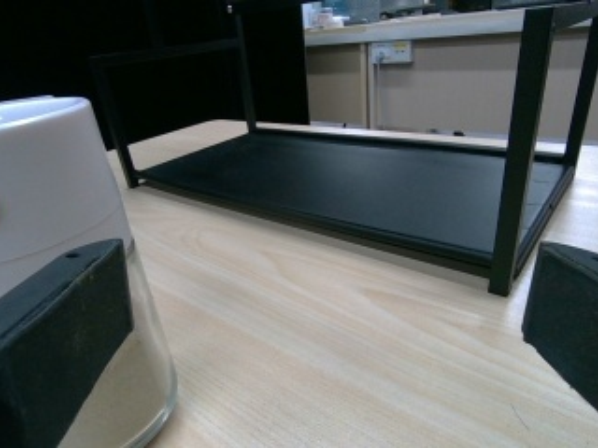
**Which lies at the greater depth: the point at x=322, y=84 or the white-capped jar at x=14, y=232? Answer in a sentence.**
The point at x=322, y=84 lies farther out.

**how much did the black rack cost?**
i can't tell what the rack cost from a photo.

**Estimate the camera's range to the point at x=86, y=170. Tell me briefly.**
Depth: 107 millimeters.

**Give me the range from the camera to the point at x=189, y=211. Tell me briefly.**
Estimated at 351 millimeters.

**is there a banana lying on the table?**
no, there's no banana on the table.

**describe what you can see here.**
a low black rack with an open frame stands on a light wood-grain table, with nothing on its lower shelf. a container with a white top and a clear lower part is at the left edge, and dark gripper fingers poke in from both sides. behind the table there's a dark area on the left and a counter with a wall outlet further back.

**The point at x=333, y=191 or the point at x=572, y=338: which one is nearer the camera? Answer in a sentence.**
That's the point at x=572, y=338.

